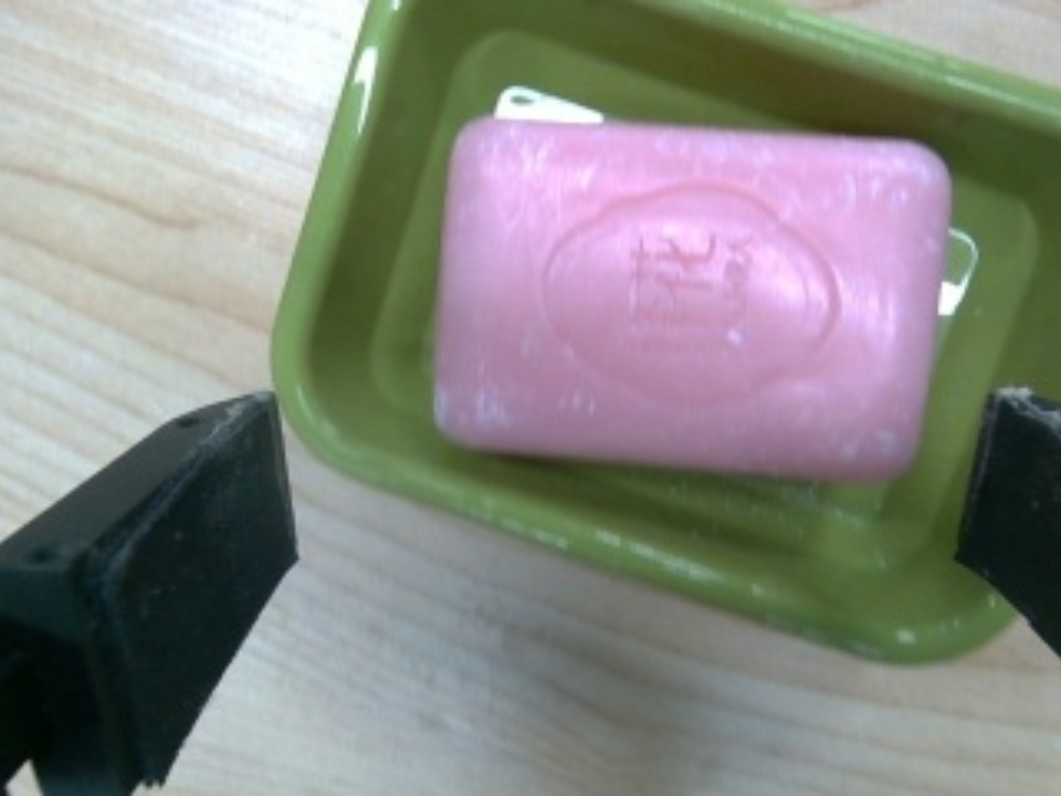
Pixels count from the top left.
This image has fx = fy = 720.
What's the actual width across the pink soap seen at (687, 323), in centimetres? ~4.8 centimetres
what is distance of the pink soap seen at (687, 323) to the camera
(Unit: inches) ~3.9 inches
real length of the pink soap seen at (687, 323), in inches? ~2.8 inches
